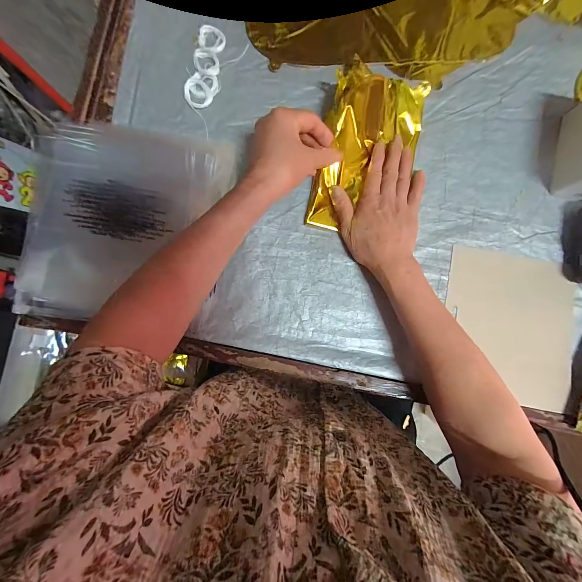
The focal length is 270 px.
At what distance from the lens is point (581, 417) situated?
0.33 metres

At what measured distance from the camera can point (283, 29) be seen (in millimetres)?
396

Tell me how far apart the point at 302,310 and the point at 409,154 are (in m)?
0.26

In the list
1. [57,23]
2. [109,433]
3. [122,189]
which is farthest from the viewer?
[57,23]

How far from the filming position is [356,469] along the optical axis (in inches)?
9.08

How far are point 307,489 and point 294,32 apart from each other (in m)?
0.56

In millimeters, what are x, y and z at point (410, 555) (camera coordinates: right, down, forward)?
(77, 170, 176)

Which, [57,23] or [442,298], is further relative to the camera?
[57,23]

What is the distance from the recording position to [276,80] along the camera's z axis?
39.5 centimetres

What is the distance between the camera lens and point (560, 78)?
38.8 centimetres

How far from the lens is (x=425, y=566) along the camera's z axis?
0.17m

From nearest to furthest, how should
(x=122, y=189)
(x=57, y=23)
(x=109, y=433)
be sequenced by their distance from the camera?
(x=109, y=433) → (x=122, y=189) → (x=57, y=23)

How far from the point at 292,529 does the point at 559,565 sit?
0.587 ft

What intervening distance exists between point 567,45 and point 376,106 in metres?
0.30

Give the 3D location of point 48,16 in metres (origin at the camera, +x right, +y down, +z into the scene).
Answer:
(-0.403, -0.455, 0.455)

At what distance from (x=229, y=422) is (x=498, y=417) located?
246 mm

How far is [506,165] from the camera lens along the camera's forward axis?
1.244ft

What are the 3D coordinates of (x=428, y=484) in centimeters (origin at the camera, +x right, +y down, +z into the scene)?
(12.2, 17.1, 24.2)

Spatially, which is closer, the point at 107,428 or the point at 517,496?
the point at 107,428

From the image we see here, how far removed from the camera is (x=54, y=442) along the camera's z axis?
0.547 feet

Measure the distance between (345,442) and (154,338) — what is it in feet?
0.67

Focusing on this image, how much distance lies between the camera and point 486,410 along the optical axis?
0.25 metres

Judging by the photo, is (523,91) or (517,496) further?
(523,91)
